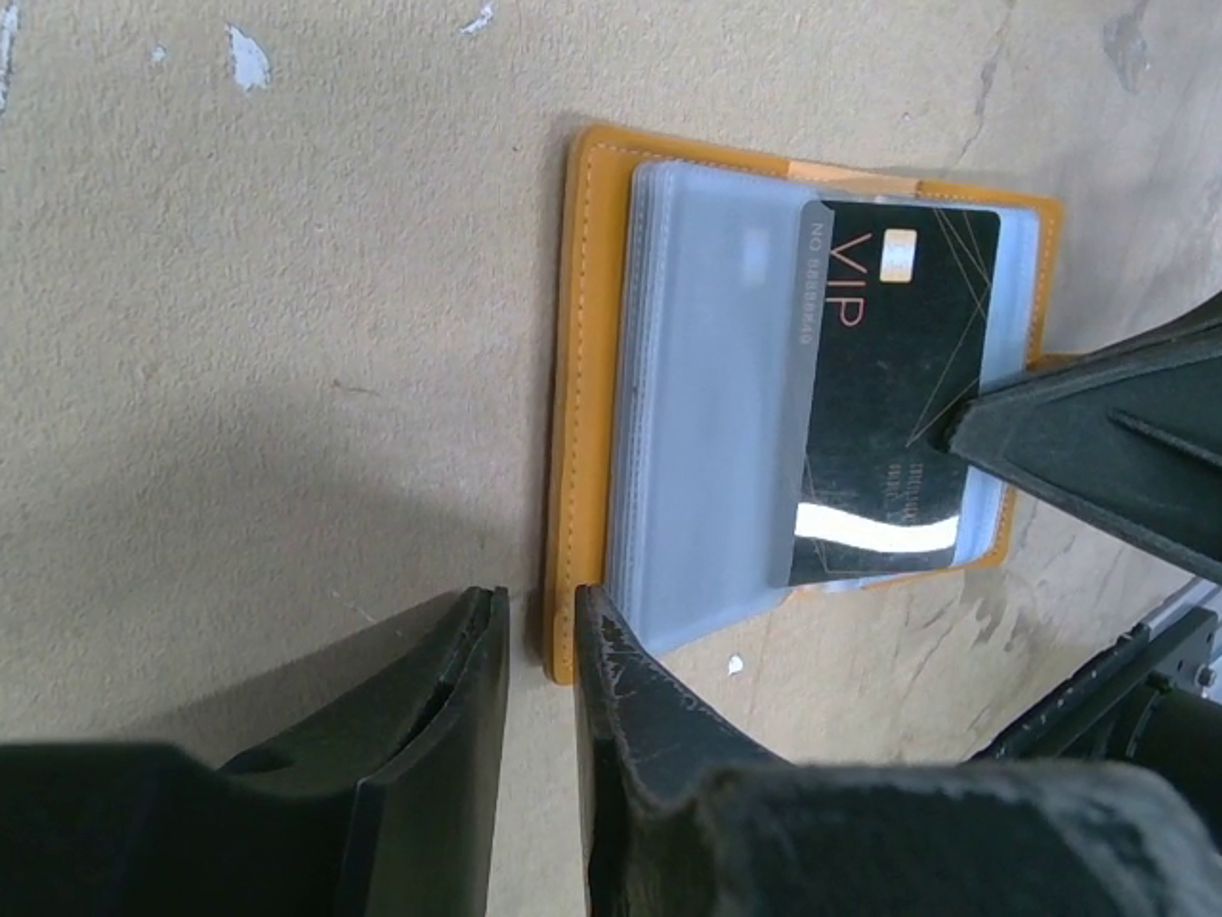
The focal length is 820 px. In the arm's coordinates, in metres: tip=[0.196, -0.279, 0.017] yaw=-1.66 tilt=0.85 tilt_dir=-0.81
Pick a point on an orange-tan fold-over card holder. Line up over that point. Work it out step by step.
Orange-tan fold-over card holder: pixel (611, 148)
Spot straight below the gripper: (509, 589)
Error right in the image ~ 0.017 m
Error up in the image ~ 0.080 m
Image right, in the arm's axes = (cos(yaw), sin(yaw)) = (cos(-1.66), sin(-1.66)) = (-0.089, -0.996)
Image up, in the arm's axes = (-sin(yaw), cos(yaw)) = (0.996, -0.089)
Move = error right * image right + error up * image up = 0.017 * (-0.089, -0.996) + 0.080 * (0.996, -0.089) = (0.078, -0.024) m
New position = tip + move = (0.196, -0.279) + (0.078, -0.024) = (0.274, -0.303) m
Length of the move = sqrt(0.078**2 + (-0.024)**2) = 0.082 m
Lined up already (within 0.02 m)? 0.082 >= 0.02, so no
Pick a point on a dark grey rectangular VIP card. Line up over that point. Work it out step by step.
Dark grey rectangular VIP card: pixel (909, 256)
Spot straight below the gripper: (509, 589)
Error right in the image ~ 0.092 m
Error up in the image ~ 0.062 m
Image right, in the arm's axes = (cos(yaw), sin(yaw)) = (cos(-1.66), sin(-1.66)) = (-0.089, -0.996)
Image up, in the arm's axes = (-sin(yaw), cos(yaw)) = (0.996, -0.089)
Move = error right * image right + error up * image up = 0.092 * (-0.089, -0.996) + 0.062 * (0.996, -0.089) = (0.054, -0.097) m
New position = tip + move = (0.196, -0.279) + (0.054, -0.097) = (0.250, -0.376) m
Length of the move = sqrt(0.054**2 + (-0.097)**2) = 0.111 m
Lined up already (within 0.02 m)? 0.111 >= 0.02, so no
